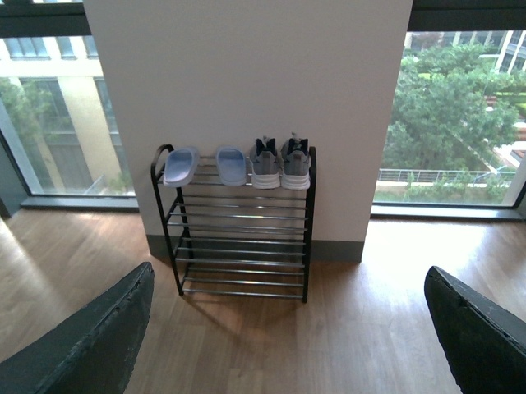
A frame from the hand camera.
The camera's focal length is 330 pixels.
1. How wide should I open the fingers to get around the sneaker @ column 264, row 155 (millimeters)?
80 mm
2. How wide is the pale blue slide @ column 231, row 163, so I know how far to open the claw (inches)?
3.5 in
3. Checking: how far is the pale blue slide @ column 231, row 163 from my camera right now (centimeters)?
101.5 cm
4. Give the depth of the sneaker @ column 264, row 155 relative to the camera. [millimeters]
939 mm
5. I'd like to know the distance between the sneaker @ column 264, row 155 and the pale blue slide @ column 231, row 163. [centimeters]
12.8 cm
